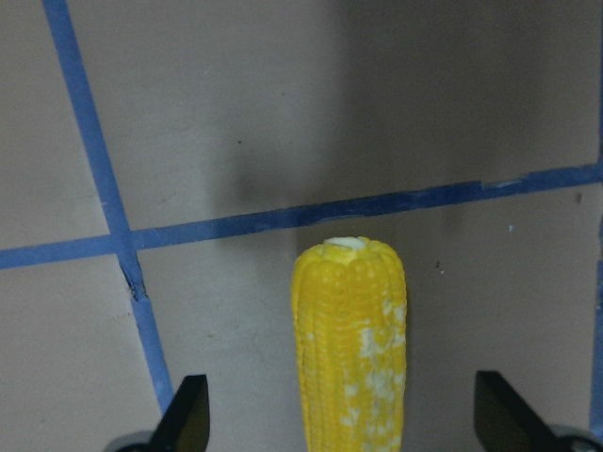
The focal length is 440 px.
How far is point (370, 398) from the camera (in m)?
0.169
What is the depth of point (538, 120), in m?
0.182
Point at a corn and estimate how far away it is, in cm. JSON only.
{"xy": [349, 286], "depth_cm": 15.5}
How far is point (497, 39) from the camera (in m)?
0.172
